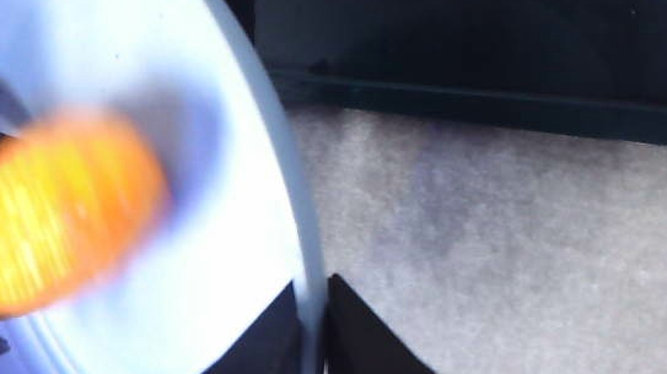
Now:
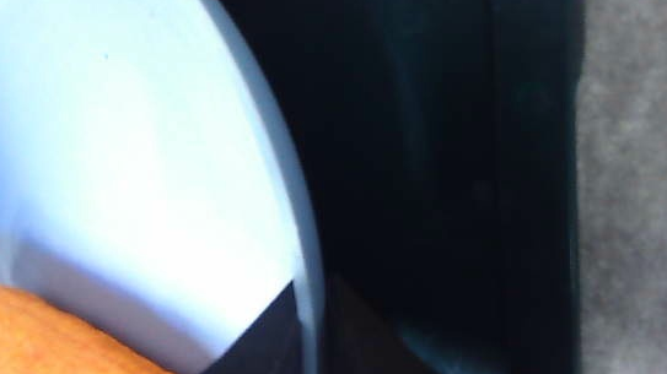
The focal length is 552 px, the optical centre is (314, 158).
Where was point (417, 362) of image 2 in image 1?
on the gripper
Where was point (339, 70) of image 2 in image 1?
out of view
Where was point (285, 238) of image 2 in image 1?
moved
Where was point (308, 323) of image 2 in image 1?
moved
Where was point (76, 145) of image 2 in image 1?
out of view
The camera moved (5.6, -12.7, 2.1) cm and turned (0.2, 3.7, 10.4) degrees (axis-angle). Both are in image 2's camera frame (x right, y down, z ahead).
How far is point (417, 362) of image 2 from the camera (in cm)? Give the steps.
Same point in image 1: it moves with the camera, so can't triangulate
Depth by eye ≈ 8.3 cm
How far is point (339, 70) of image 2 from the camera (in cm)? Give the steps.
Same point in image 1: out of view, so can't triangulate
Depth by eye ≈ 12.2 cm
